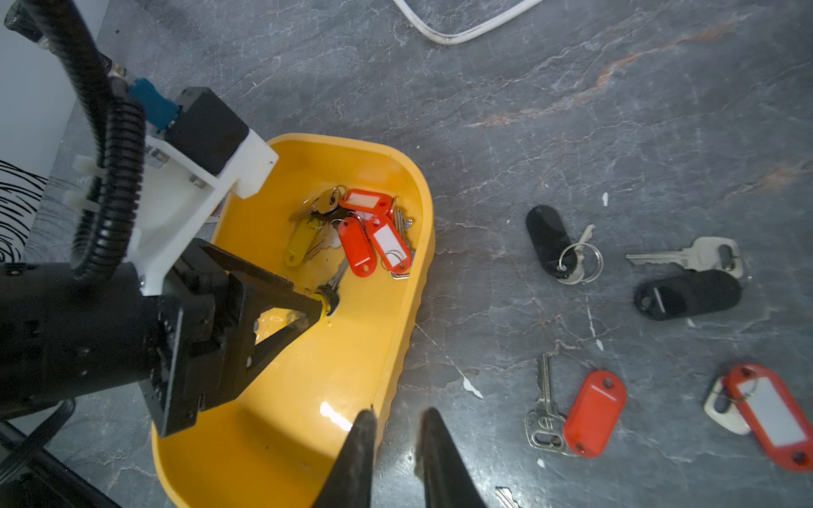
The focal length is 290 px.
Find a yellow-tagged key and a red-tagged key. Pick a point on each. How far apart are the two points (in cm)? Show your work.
Yellow-tagged key: at (309, 225), depth ≈ 26.3 cm
Red-tagged key: at (599, 403), depth ≈ 17.1 cm
Offset in the image plane ≈ 23.1 cm
Depth offset = 26.3 - 17.1 = 9.2 cm
Distance = √(offset in the image plane² + depth offset²) = √(23.1² + 9.2²) = 24.9 cm
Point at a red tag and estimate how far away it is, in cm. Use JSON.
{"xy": [360, 252], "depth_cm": 23.4}
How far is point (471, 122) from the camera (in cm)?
23.7
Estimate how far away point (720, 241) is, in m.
0.169
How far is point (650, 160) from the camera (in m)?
0.189
